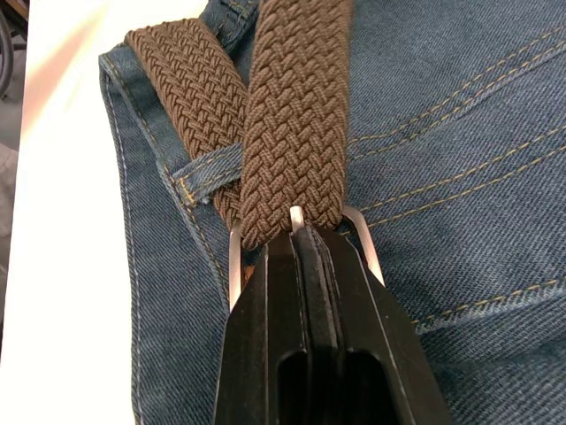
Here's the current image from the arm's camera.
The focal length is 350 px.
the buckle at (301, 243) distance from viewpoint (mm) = 78
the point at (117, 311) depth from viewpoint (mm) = 138
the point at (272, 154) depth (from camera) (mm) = 95
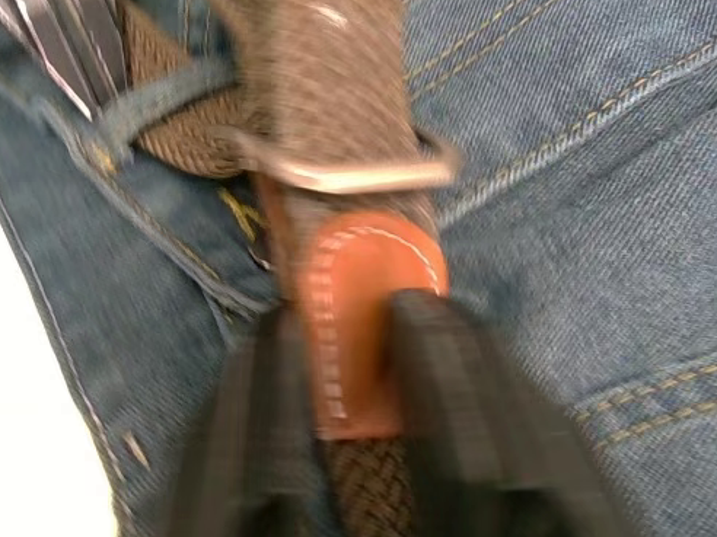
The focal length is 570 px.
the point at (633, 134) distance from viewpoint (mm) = 136
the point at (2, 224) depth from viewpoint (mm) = 156
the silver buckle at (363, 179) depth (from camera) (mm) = 99
